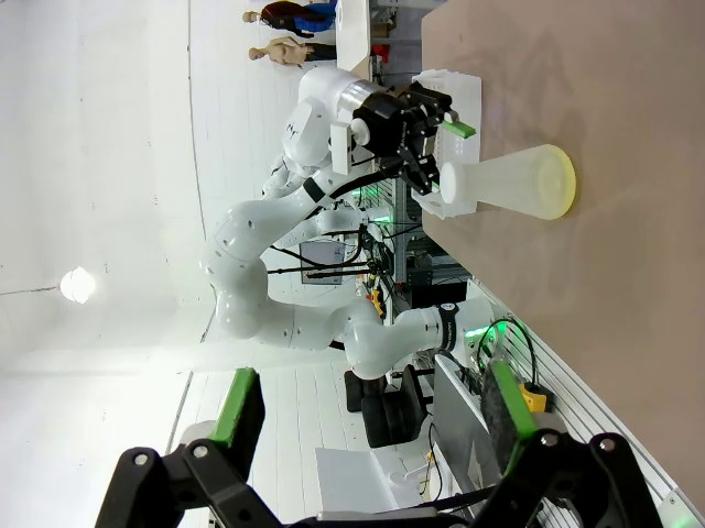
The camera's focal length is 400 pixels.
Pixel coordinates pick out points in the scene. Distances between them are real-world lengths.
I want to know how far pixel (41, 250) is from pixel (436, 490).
The distance is about 5.64 m.

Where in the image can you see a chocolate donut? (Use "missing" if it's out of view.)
missing

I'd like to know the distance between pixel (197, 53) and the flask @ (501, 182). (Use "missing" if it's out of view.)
They're about 4.61 m apart.

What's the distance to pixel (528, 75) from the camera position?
It's 0.52 m away.

